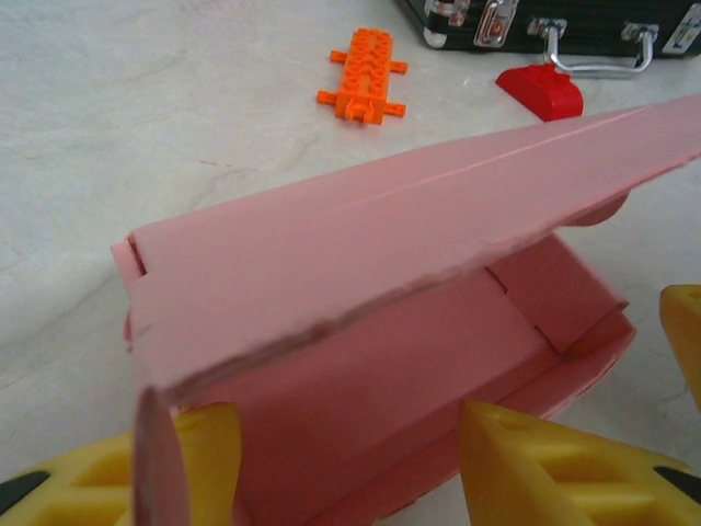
**How far from the surface at (405, 397) is the surface at (83, 380), in centimetres?**
11.8 cm

**Tell me how far into the scene the surface at (269, 77) sits, measured from the camera. [centimetres]**
31.0 cm

**I'd like to know the distance between the surface at (359, 494) and the surface at (99, 153). [centimetres]**
21.7 cm

**Which one's further back, the surface at (83, 380) or the surface at (99, 153)?**
The surface at (99, 153)

**In this picture, how far from the camera is the surface at (30, 170), in centimetres?**
22.0 cm

